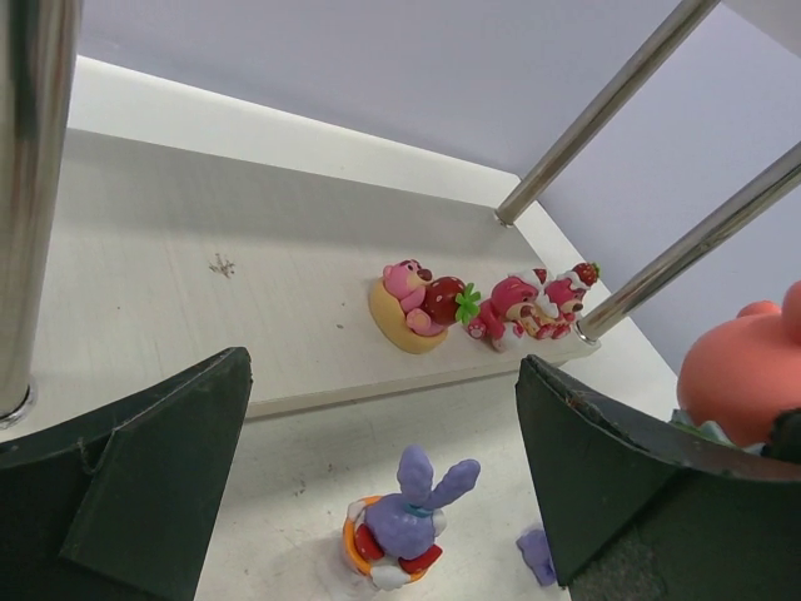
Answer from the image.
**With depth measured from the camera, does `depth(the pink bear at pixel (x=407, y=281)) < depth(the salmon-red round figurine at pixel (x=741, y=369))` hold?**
no

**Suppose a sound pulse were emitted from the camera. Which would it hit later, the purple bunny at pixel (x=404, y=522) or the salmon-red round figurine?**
the purple bunny

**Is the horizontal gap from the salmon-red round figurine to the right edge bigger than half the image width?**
no

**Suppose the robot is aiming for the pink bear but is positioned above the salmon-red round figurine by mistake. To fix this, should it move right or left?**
left

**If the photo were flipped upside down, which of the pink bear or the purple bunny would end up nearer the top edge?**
the purple bunny

